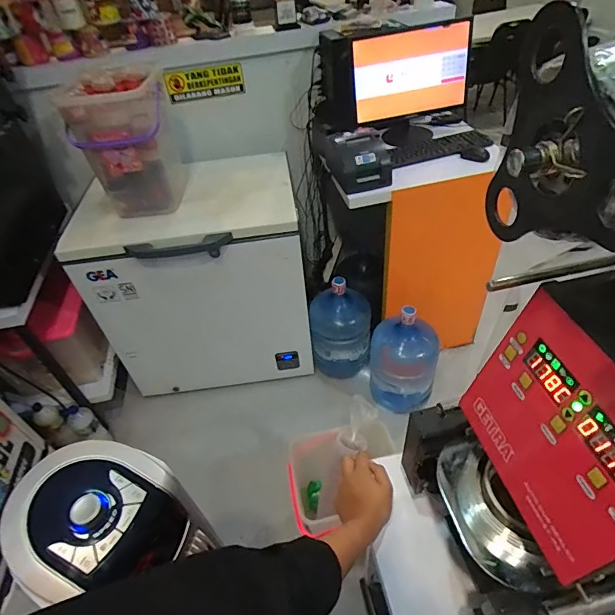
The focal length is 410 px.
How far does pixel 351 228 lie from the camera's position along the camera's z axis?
2088mm

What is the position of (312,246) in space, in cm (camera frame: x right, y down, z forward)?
(2.5, -31.2, 211.6)

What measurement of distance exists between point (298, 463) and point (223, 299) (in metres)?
0.684

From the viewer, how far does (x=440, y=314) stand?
165.9cm

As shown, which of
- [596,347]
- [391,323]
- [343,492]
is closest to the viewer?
[596,347]

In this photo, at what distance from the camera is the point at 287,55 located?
1695 mm

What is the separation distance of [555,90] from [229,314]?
1.562m

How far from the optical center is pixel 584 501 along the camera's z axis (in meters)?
0.314

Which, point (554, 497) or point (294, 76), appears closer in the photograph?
point (554, 497)

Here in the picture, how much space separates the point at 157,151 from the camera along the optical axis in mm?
1357

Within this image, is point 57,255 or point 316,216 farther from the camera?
point 316,216

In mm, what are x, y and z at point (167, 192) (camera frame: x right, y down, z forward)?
(-524, -431, 1542)

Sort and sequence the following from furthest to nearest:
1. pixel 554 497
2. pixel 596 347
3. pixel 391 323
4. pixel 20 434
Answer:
pixel 391 323
pixel 20 434
pixel 554 497
pixel 596 347

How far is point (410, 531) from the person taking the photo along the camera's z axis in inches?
24.00

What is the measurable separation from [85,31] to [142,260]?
908 mm

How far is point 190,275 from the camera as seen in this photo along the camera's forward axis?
1537mm

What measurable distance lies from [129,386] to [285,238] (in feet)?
3.643

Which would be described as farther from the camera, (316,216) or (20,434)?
(316,216)

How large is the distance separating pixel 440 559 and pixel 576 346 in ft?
1.357

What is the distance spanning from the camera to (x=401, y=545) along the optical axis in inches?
23.59

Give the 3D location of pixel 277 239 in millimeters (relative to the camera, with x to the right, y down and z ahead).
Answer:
(-104, -232, 1405)

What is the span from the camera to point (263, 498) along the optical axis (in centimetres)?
157.9

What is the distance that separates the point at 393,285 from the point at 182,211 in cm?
84.6
